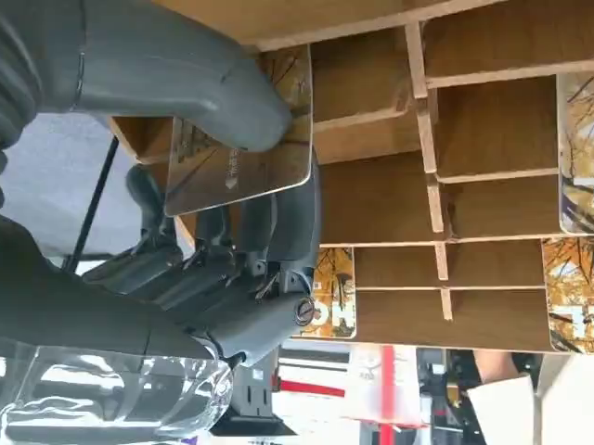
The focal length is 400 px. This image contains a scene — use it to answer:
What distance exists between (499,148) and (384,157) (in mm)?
48

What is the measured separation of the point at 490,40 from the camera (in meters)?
0.110

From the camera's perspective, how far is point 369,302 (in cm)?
19.0

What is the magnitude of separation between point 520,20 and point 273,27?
0.067 metres

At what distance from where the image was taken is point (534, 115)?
0.129 m

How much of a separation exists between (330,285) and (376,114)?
0.078m

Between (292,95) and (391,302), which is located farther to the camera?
(391,302)

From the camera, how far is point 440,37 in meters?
0.116

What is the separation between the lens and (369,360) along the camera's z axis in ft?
1.435

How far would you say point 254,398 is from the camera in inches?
48.64

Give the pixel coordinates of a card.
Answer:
(242, 167)

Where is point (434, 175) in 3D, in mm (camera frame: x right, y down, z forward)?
(44, -15, 131)

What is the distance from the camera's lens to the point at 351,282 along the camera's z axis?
170 millimetres

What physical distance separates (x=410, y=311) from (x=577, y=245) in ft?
0.226

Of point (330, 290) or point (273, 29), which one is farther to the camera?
point (330, 290)

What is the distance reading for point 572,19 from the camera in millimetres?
106

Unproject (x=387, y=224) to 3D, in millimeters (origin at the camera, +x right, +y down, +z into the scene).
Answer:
(34, 1, 152)
